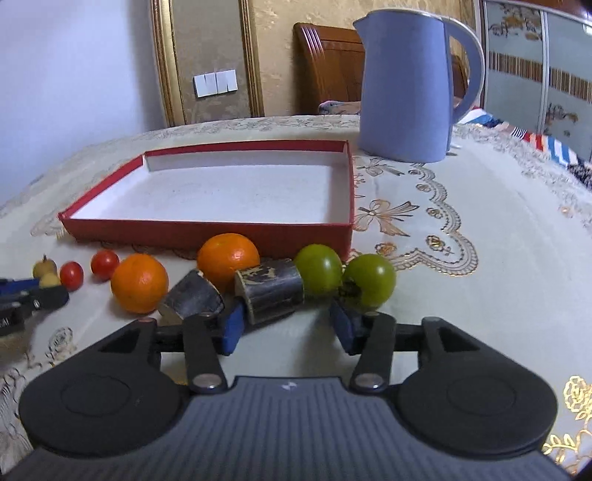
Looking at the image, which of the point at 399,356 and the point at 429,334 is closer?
the point at 429,334

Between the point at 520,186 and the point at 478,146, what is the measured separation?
0.18 m

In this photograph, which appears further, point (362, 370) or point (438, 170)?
point (438, 170)

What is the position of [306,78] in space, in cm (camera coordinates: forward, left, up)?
(114.3, -8.4, 72.9)

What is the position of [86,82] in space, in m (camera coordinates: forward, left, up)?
(0.706, 0.761, 0.571)

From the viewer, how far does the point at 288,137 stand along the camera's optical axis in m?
0.48

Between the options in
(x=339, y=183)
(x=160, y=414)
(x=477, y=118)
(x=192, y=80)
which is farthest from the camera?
(x=477, y=118)

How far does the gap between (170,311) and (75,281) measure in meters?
0.13

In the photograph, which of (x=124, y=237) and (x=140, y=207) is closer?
(x=124, y=237)

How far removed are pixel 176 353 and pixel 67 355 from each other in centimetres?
9.6

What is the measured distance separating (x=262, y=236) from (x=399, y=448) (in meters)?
0.17

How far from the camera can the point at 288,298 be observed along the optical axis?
14.3cm

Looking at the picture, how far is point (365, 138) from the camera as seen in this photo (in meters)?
0.40

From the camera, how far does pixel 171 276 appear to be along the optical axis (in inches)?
7.99

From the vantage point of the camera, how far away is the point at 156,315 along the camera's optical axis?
17.1 cm

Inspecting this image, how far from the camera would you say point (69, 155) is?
2.565 feet

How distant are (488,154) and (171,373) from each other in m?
0.55

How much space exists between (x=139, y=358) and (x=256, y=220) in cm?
20.1

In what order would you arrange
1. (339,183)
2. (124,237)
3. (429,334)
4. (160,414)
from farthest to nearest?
(339,183) → (124,237) → (429,334) → (160,414)

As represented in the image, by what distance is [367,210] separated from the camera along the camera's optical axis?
259mm

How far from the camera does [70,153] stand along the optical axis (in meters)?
0.78

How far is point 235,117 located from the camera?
3.485 ft

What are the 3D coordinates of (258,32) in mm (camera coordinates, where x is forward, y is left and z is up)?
(950, 131, 868)
